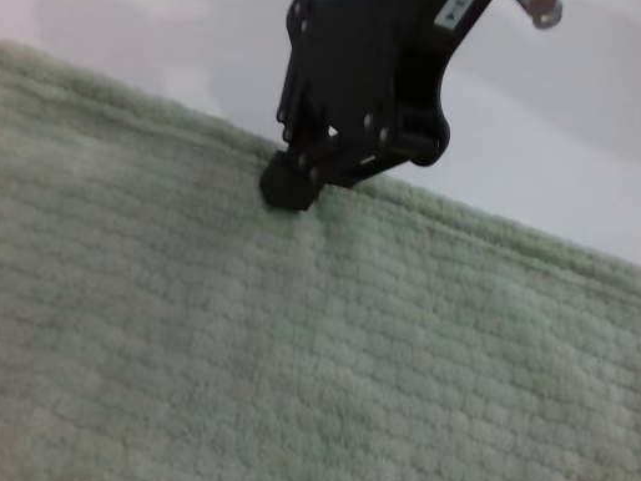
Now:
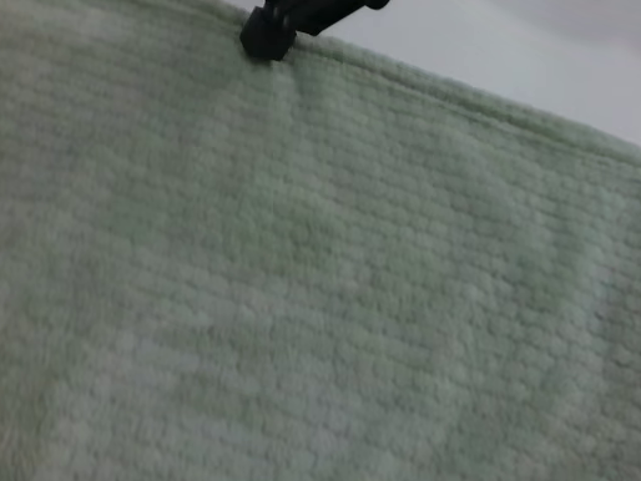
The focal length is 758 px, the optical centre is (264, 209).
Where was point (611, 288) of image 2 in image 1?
out of view
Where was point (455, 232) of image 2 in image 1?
[518, 417]
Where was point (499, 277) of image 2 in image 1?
[574, 478]
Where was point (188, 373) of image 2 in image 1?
out of view
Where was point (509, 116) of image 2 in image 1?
[571, 262]
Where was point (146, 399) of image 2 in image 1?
out of view
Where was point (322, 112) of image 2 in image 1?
[353, 262]
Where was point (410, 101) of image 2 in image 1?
[455, 244]
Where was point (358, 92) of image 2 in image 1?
[394, 235]
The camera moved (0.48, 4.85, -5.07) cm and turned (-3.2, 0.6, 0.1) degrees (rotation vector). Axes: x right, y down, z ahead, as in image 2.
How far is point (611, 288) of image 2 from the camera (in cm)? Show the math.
Match in image 1: out of view, so can't triangulate
Depth by eye ≈ 32.3 cm
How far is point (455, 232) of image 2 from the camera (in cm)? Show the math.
Match in image 1: (518, 417)
Lens distortion: small
Without the rotation = (518, 417) rotated by (3.2, -0.6, -0.1) degrees = (506, 371)
Disparity in y = 371 - 232 = 139 px
Pixels from centre = 371 - 209 = 162 px
Depth = (focal length · move down - pixels from centre · move ahead) / disparity = (758 · 4.85 - 162 · (-5.07)) / 139 = (3676.3 - (-821.34)) / 139 = 4497.64 / 139 = 32.4 cm
